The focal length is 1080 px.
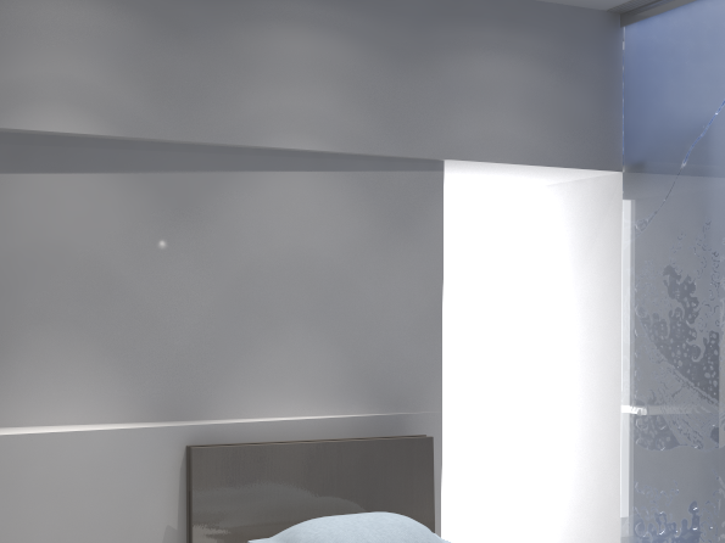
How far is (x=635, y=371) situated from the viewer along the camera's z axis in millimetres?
5009

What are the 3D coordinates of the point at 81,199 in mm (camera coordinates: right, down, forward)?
(-1075, -277, 4098)

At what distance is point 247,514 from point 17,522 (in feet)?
2.80

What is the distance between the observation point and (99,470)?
3.93 metres

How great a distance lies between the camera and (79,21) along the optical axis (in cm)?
403

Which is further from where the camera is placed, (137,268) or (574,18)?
(574,18)

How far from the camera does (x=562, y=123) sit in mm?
5009

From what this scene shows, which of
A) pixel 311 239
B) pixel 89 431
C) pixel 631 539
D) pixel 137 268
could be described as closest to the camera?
pixel 89 431

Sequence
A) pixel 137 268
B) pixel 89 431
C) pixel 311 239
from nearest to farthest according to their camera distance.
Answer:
pixel 89 431, pixel 137 268, pixel 311 239

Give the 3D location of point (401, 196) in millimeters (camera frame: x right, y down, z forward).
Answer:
(167, -322, 4670)

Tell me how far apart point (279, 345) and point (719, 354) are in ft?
5.98

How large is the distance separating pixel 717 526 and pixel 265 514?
189 cm

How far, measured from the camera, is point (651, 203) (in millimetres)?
4939

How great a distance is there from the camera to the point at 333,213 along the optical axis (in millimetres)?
4535

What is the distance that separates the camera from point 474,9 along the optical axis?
481 centimetres

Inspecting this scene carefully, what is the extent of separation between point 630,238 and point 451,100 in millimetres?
1088

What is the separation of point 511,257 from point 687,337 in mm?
1493

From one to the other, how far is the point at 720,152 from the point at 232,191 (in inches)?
79.8

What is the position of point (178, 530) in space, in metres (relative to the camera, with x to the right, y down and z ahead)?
(-0.70, 0.99, 4.08)

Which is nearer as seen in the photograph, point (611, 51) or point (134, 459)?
point (134, 459)

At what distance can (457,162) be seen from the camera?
4825 millimetres

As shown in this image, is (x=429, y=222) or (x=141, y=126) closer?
(x=141, y=126)

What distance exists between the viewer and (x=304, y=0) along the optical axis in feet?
14.6
